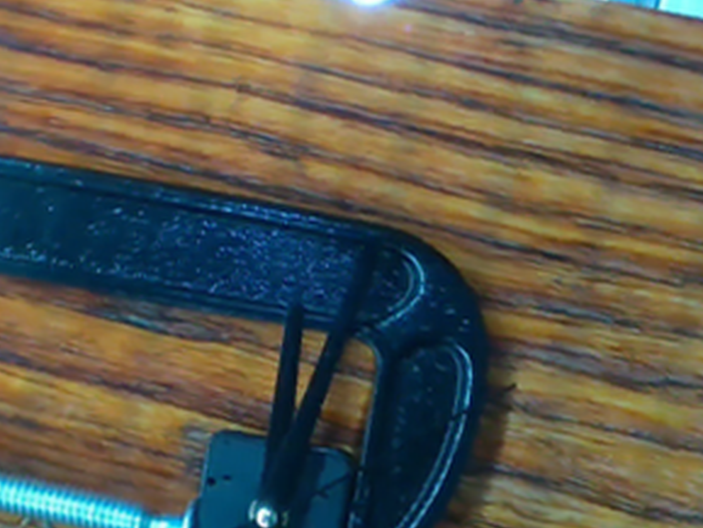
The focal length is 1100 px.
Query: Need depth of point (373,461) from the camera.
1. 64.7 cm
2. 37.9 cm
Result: 2.
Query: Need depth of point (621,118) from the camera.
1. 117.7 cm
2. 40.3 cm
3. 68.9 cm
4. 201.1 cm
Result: 2.
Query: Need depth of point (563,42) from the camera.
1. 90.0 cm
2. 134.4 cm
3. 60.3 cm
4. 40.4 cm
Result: 4.
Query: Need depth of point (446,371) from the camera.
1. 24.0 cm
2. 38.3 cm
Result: 2.
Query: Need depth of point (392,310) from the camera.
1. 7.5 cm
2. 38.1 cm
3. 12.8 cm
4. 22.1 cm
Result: 2.
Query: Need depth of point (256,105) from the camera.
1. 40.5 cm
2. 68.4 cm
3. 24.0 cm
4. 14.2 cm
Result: 1.
